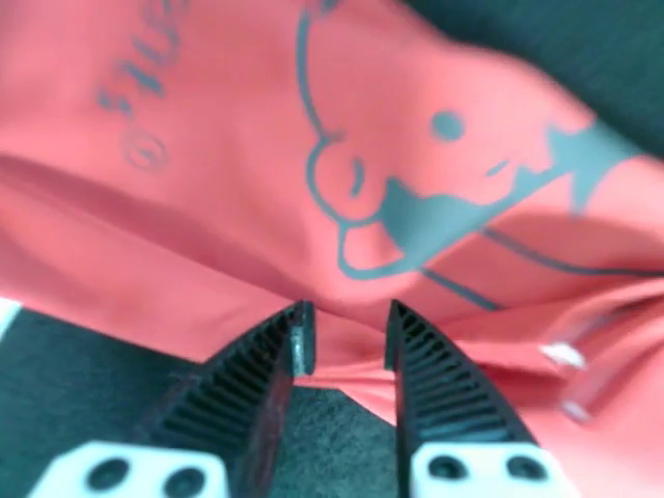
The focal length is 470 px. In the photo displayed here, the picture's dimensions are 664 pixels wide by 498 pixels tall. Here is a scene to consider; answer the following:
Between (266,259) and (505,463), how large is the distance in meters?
0.089

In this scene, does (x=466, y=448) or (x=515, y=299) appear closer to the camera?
(x=466, y=448)

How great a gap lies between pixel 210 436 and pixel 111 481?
0.017 meters

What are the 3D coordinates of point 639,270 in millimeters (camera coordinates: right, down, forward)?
(89, 6, 142)

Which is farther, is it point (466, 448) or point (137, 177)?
point (137, 177)

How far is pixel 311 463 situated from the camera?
162 millimetres

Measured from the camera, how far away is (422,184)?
138 millimetres

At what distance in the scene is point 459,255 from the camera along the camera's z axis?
14.2cm

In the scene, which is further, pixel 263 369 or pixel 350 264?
pixel 350 264

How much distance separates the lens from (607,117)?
0.141 m

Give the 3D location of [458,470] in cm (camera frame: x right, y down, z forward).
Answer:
(1.8, 3.6, 7.7)

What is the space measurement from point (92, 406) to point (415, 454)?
120 mm

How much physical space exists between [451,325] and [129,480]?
99 millimetres

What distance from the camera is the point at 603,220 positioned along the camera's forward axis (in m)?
0.138

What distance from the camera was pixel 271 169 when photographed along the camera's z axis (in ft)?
0.454

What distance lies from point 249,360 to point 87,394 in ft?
0.266

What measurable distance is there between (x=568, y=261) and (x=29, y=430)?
18.0cm

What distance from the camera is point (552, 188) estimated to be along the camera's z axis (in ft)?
0.451

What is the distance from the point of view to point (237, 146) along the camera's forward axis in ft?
0.450

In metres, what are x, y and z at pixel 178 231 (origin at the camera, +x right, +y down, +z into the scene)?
(-0.051, -0.005, 0.142)

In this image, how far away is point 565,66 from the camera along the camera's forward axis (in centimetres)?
13.8
